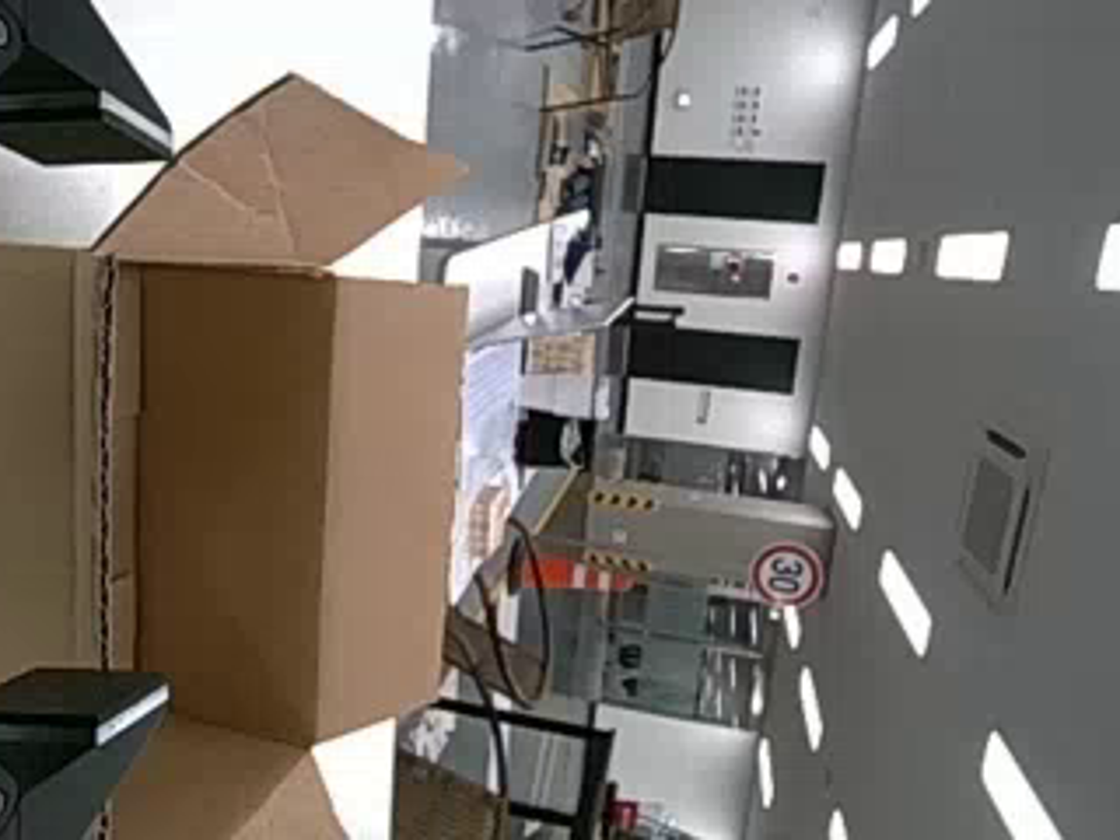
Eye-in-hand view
Q1. I'm curious how wide the round sign at (785,568) is. Round it. Tell me briefly.
A1. About 0.5m, judging by the image.

Q2. Find the distance between the carton at (176,397) and the round sign at (785,568). Round it. Tell me briefly.
A2. Just about 5.0m.

Q3. Estimate how far from the lens the round sign at (785,568) is. Round it. Tell me briefly.
A3. Roughly 4.9m from the viewpoint.

